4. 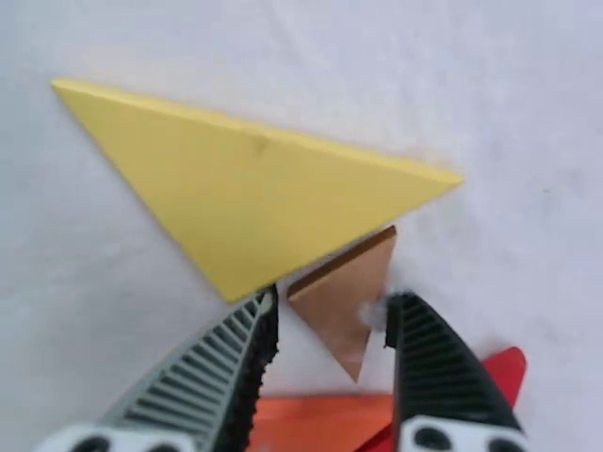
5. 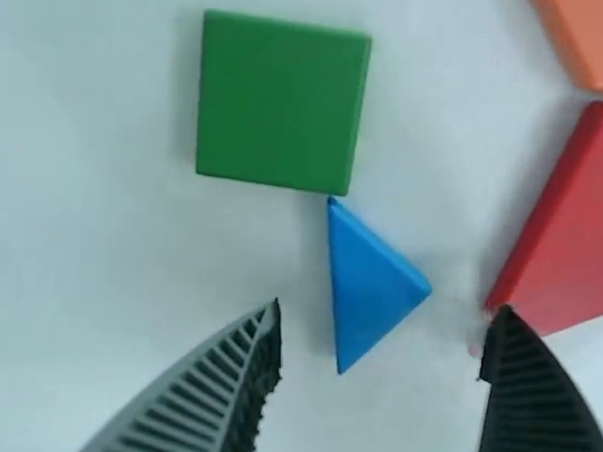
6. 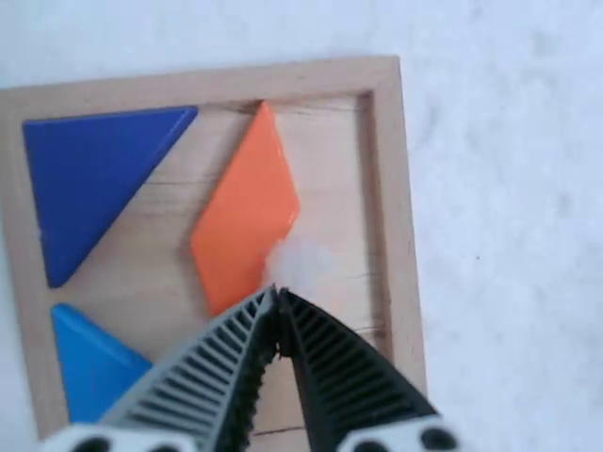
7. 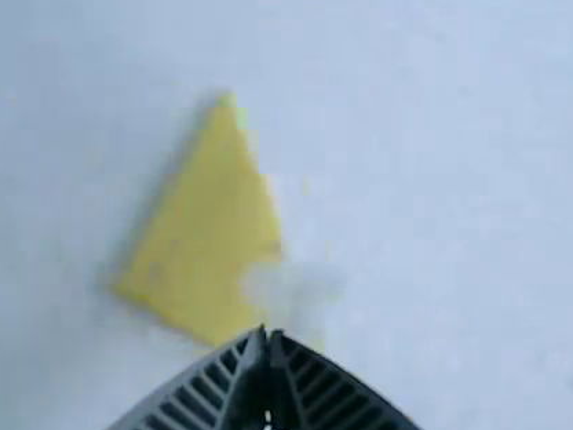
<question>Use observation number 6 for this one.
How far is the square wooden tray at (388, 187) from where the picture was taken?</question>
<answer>Roughly 13.9 centimetres</answer>
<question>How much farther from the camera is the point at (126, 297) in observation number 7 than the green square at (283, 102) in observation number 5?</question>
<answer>6.4 centimetres</answer>
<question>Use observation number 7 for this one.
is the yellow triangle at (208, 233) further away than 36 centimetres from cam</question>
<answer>No</answer>
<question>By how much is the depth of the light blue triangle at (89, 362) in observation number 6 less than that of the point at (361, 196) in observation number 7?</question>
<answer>6.1 centimetres</answer>
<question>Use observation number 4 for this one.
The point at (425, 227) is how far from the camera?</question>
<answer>Roughly 11.4 centimetres</answer>
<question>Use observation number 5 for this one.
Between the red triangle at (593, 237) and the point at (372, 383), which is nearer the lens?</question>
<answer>The red triangle at (593, 237)</answer>
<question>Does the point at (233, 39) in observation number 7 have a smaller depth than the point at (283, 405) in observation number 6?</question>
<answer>No</answer>
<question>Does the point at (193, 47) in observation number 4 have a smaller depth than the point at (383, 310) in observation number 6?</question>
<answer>Yes</answer>
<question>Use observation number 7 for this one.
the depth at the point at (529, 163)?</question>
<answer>Roughly 20.0 centimetres</answer>
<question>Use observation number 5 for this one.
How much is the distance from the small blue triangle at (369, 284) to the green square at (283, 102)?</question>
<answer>Roughly 4.9 centimetres</answer>
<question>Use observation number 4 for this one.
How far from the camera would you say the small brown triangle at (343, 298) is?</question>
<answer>Roughly 12.2 centimetres</answer>
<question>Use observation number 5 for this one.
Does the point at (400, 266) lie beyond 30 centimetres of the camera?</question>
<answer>No</answer>
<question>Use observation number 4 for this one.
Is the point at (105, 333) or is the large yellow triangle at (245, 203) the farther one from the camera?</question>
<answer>The point at (105, 333)</answer>
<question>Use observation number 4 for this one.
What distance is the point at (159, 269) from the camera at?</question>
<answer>Roughly 12.4 centimetres</answer>
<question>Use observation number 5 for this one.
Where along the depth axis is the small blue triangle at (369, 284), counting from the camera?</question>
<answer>Roughly 12.5 centimetres</answer>
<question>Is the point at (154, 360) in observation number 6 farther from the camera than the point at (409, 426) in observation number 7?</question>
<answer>Yes</answer>
